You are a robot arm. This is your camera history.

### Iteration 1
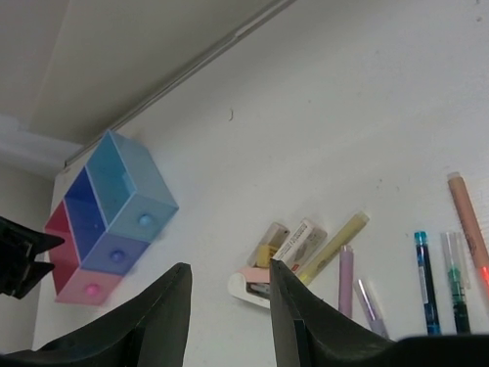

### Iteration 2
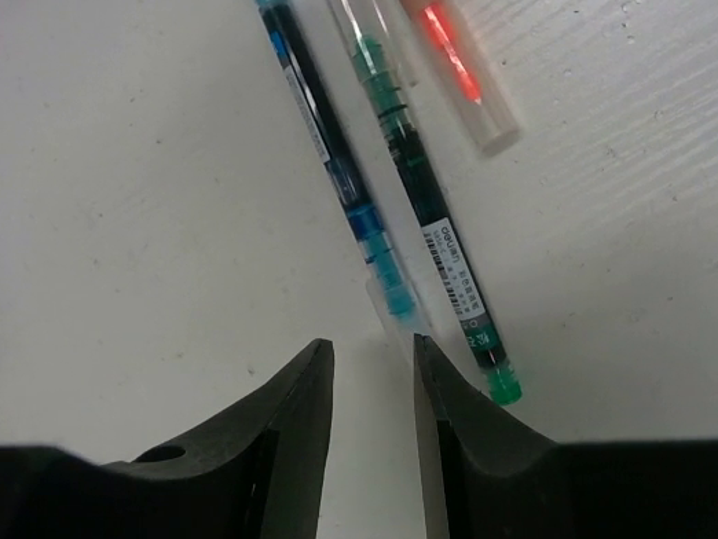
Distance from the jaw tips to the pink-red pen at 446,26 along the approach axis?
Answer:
Around 58 millimeters
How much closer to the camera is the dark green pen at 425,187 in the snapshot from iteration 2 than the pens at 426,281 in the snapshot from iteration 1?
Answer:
153 millimeters
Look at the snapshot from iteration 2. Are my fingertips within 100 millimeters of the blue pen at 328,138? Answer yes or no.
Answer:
Yes
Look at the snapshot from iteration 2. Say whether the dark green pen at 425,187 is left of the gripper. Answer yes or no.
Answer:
No
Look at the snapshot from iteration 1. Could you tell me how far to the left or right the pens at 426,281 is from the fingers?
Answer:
152 millimeters to the right
